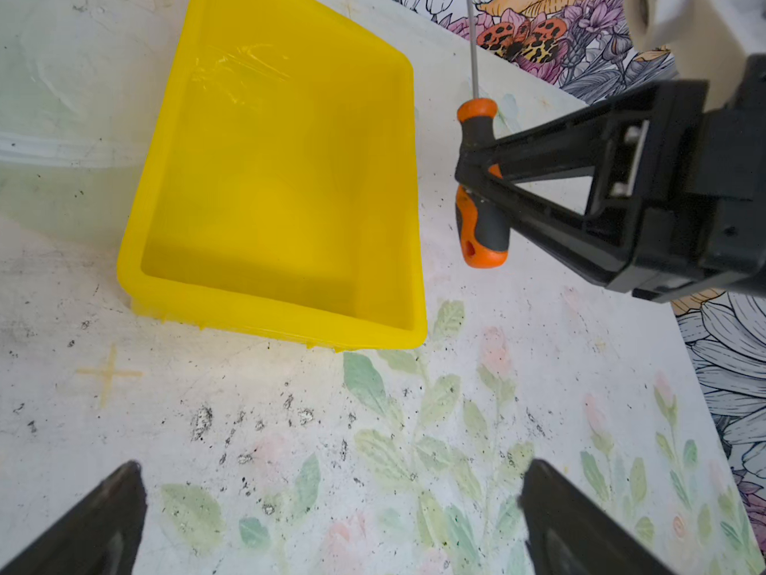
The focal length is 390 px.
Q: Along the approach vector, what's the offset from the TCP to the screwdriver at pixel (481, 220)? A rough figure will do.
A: Roughly 0.12 m ahead of the tips.
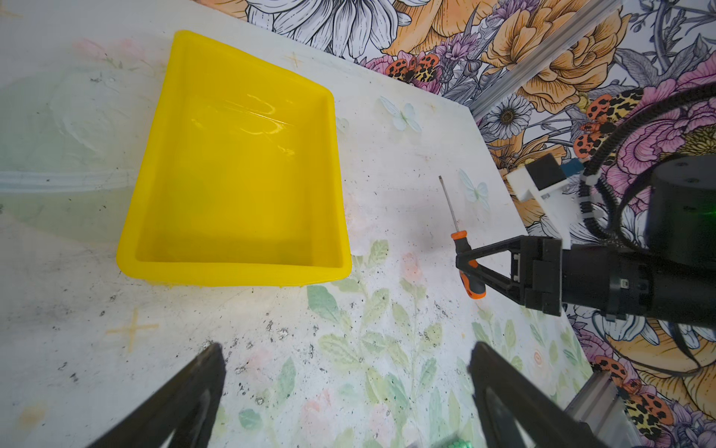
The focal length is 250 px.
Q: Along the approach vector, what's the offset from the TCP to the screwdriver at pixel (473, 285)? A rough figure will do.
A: Roughly 0.18 m ahead of the tips.
